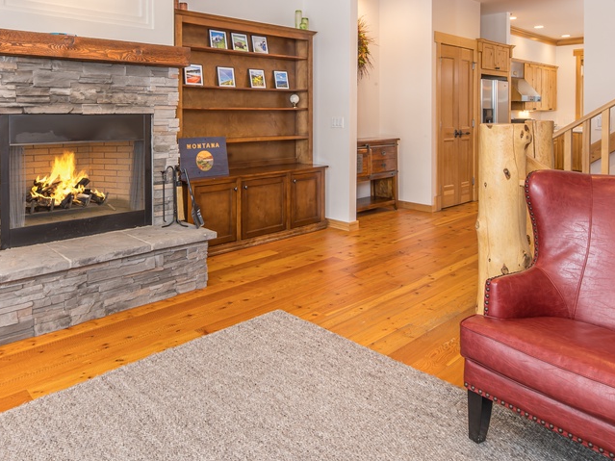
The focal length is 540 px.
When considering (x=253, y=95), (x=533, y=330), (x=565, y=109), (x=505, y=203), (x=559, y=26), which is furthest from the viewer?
(x=565, y=109)

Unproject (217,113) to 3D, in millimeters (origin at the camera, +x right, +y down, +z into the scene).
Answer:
(-907, -1180, 5364)

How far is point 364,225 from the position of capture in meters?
6.15

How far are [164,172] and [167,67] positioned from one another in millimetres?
784

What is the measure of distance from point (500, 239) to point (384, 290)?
3.62 feet

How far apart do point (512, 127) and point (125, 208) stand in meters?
2.68

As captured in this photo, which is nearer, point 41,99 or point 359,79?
point 41,99

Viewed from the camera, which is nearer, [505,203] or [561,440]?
[561,440]

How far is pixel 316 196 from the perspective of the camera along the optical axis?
5.81 metres

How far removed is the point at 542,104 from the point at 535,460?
9.91 m

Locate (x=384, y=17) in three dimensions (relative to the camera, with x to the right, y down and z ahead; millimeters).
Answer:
(1000, -2793, 7146)

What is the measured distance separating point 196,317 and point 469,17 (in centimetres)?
610

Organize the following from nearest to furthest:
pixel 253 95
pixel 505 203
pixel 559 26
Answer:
pixel 505 203 → pixel 253 95 → pixel 559 26

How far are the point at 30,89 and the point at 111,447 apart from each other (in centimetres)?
232

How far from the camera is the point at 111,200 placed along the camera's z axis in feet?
12.8

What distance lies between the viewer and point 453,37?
7.08m

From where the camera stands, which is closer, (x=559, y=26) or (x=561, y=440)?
(x=561, y=440)

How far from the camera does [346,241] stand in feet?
17.6

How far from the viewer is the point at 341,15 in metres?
5.66

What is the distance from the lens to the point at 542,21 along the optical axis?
359 inches

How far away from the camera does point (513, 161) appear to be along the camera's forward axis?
9.45 ft

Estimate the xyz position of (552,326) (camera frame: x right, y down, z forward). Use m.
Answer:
(0.89, 0.35, 2.02)

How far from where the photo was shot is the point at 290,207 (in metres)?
5.49
